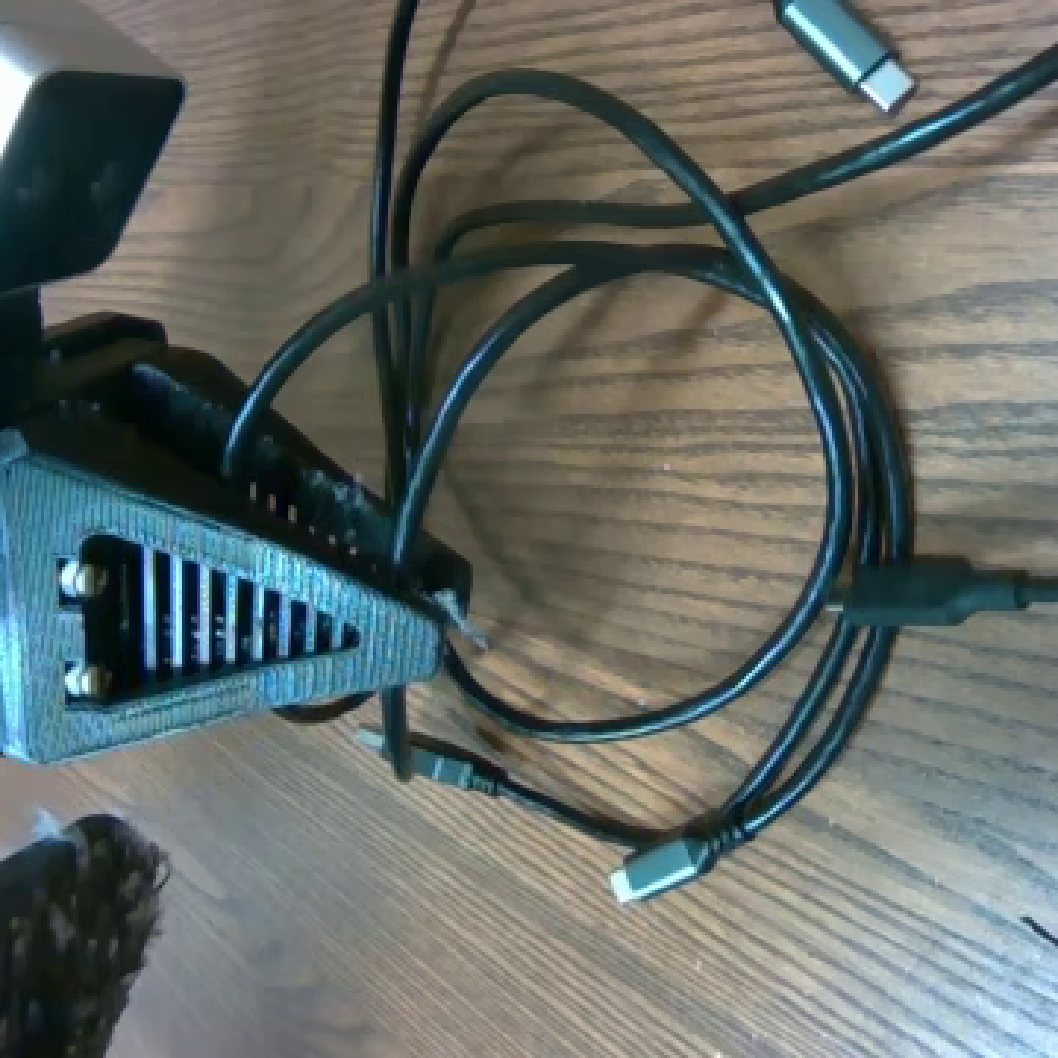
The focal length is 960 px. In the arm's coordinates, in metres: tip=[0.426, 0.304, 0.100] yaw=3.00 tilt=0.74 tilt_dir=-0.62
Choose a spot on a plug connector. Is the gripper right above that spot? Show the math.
Plug connector: at (847, 48)
Spot straight below the gripper: (996, 664)
Gap right in the image ≈ -0.030 m
Gap up in the image ≈ 0.114 m
Image right, in the arm's axes = (cos(yaw), sin(yaw)) = (cos(3.00), sin(3.00)) = (-0.990, 0.141)
Image up, in the arm's axes = (-sin(yaw), cos(yaw)) = (-0.141, -0.990)
Move = gap right * image right + gap up * image up = -0.030 * (-0.990, 0.141) + 0.114 * (-0.141, -0.990) = (0.014, -0.117) m
Target = tip + move = (0.426, 0.304) + (0.014, -0.117) = (0.440, 0.187) m
Distance to move = sqrt(0.014^2 + (-0.117)^2) = 0.118 m
Lined up (within 0.02 m)? 0.118 >= 0.02, so no
